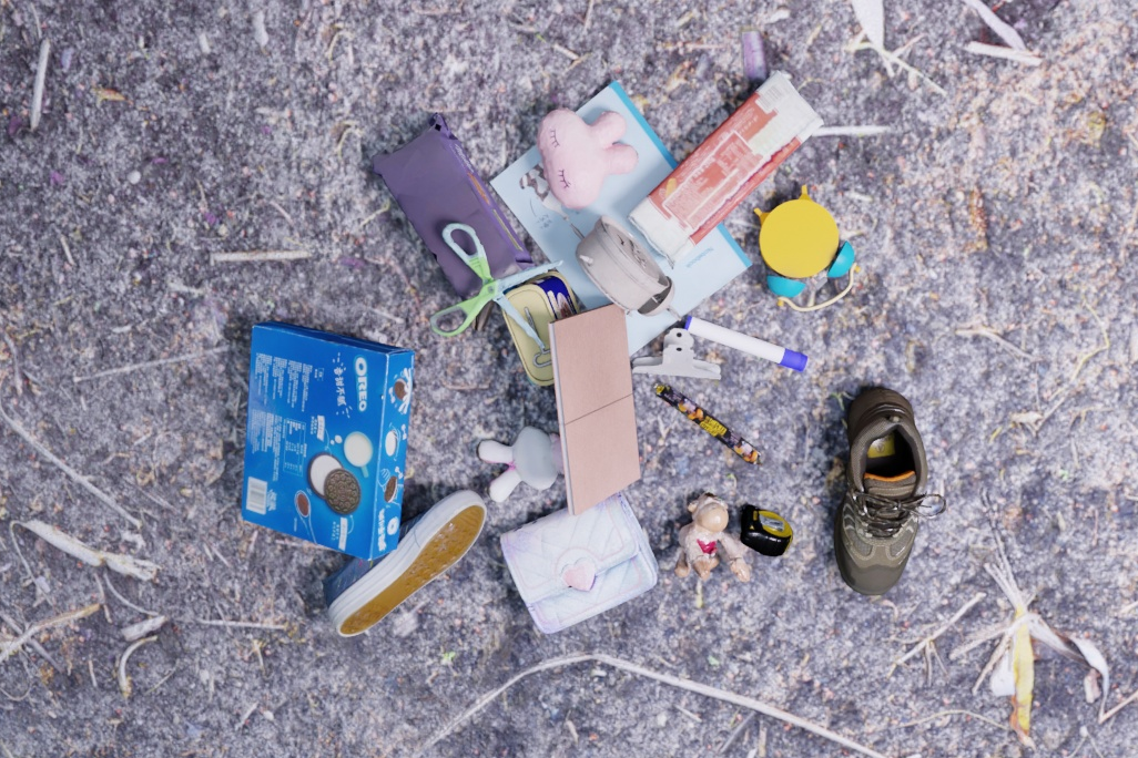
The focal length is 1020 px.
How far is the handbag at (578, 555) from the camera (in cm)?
118.6
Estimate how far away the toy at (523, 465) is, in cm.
118.4
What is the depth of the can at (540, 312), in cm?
112.2
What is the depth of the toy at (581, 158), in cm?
110.1
